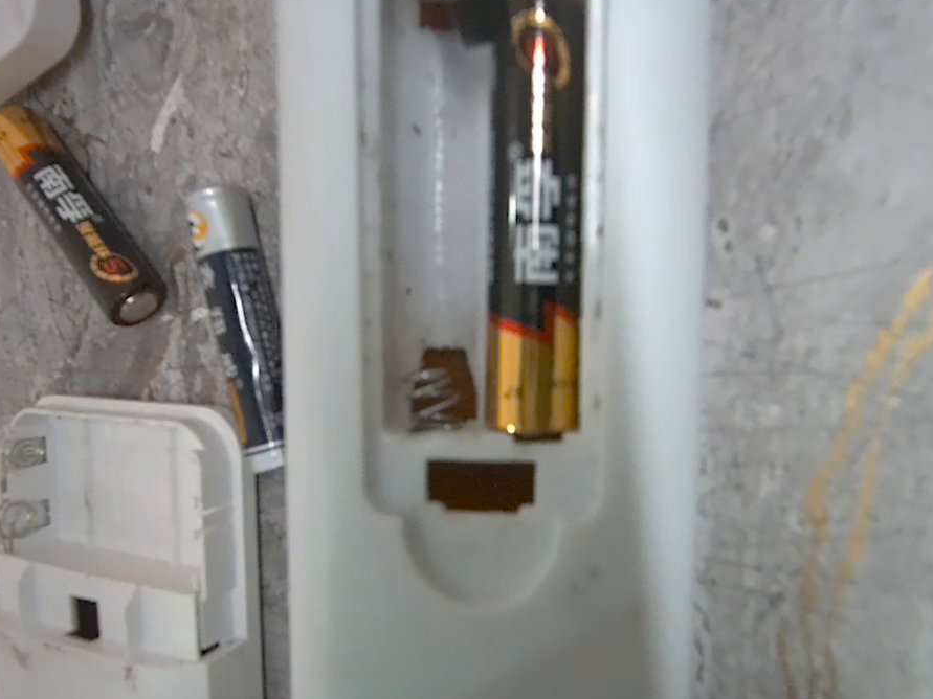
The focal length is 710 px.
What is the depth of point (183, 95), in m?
0.120
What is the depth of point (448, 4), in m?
0.078
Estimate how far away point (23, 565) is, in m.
0.125
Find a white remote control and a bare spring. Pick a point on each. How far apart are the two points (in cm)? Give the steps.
White remote control: pixel (492, 666), depth ≈ 7.8 cm
Bare spring: pixel (437, 393), depth ≈ 8.1 cm
Difference across the image ≈ 2.9 cm
Depth difference = 8.1 − 7.8 = 0.3 cm
Straight-line distance = √(difference across the image² + depth difference²) = √(2.9² + 0.3²) = 2.9 cm
